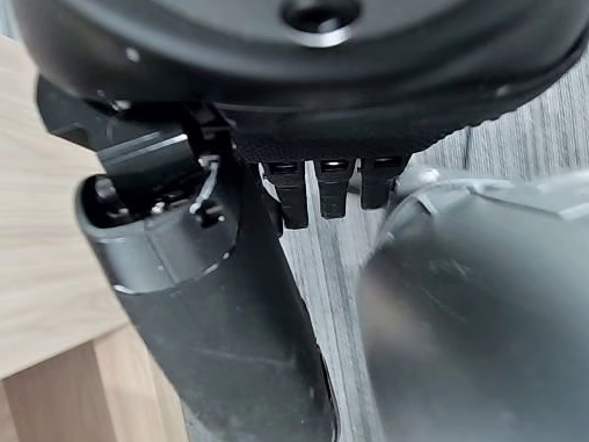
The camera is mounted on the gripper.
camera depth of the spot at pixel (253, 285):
0.077 meters.
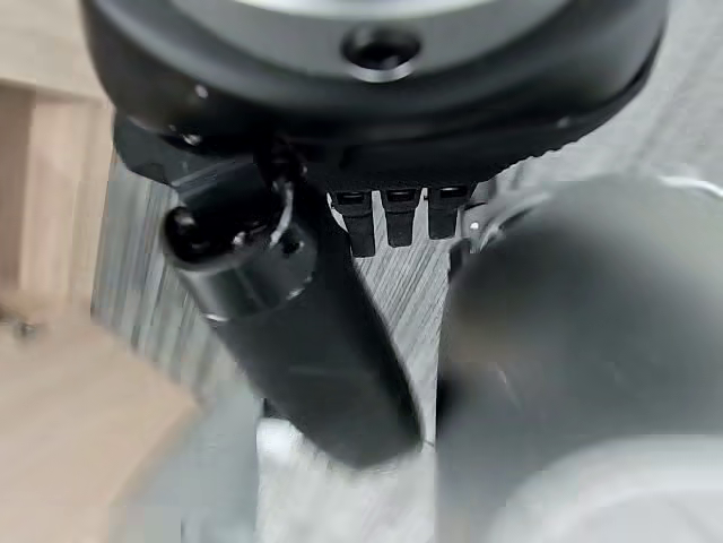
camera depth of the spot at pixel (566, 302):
0.071 meters.
